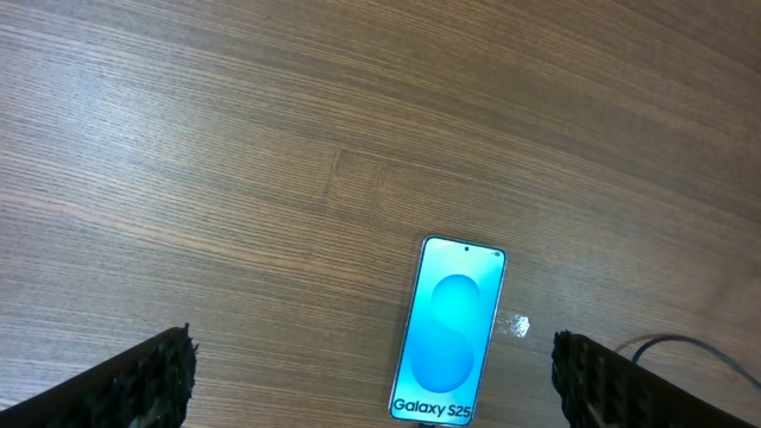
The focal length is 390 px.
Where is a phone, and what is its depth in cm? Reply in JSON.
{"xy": [460, 269], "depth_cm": 30.1}
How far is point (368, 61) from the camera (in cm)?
29.0
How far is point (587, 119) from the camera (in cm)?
32.8
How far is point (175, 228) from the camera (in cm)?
26.9
